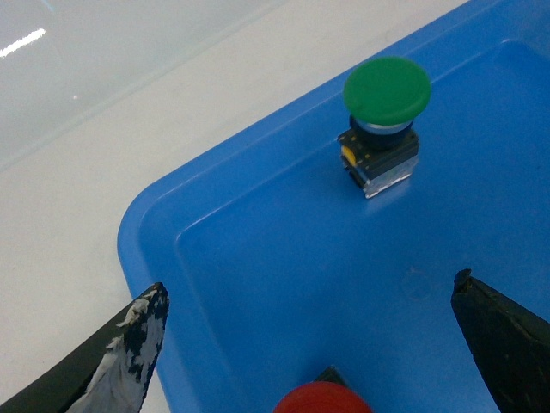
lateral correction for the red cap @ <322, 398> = right 0.3 cm
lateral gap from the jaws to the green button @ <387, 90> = right 3.7 cm
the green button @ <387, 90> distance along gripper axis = 8.5 cm
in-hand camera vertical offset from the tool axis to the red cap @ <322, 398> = down 3.5 cm
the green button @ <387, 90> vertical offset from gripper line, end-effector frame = up 4.0 cm
